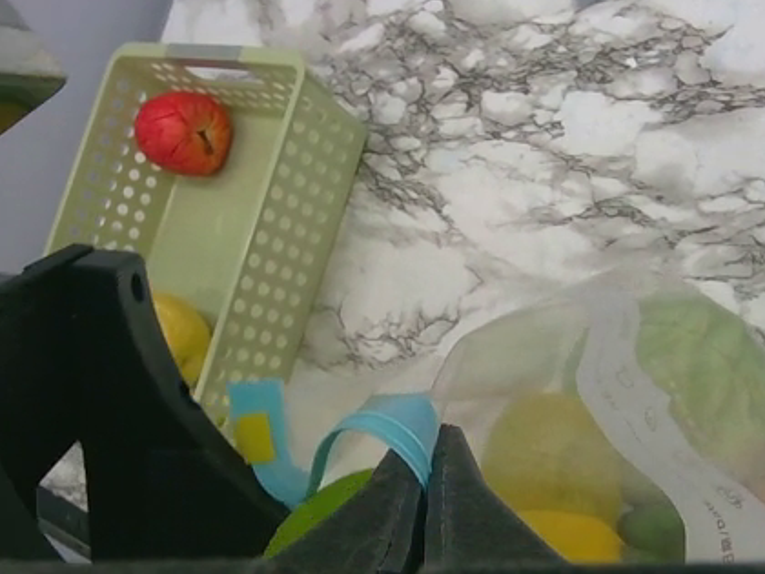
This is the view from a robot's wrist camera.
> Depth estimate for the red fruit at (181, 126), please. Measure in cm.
52.7
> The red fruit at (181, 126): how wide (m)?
0.070
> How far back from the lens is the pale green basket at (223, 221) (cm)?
56.5
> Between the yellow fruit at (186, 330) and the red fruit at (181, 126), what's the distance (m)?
0.154
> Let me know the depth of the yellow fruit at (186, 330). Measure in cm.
50.5
